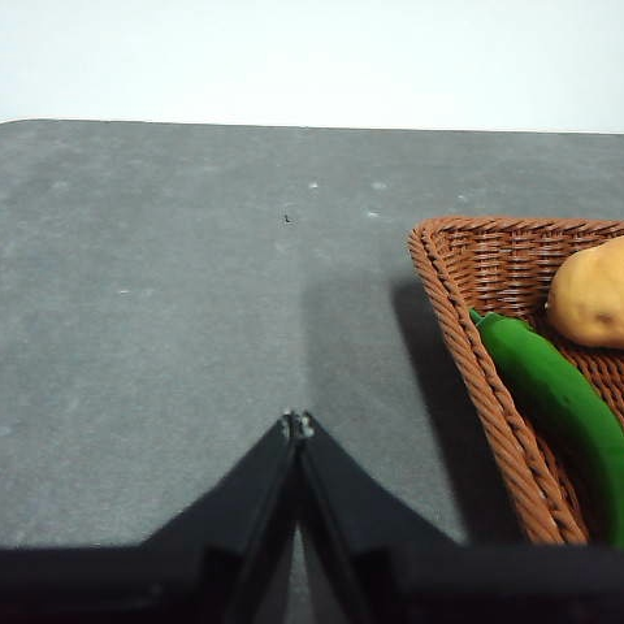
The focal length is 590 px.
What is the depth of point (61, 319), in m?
0.368
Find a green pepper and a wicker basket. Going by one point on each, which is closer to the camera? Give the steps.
Green pepper: pixel (568, 410), depth ≈ 26.2 cm
Wicker basket: pixel (488, 263), depth ≈ 37.3 cm
Depths: 26.2 < 37.3
Closer: green pepper
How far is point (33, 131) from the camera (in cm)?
68.5
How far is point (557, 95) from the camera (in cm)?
74.0
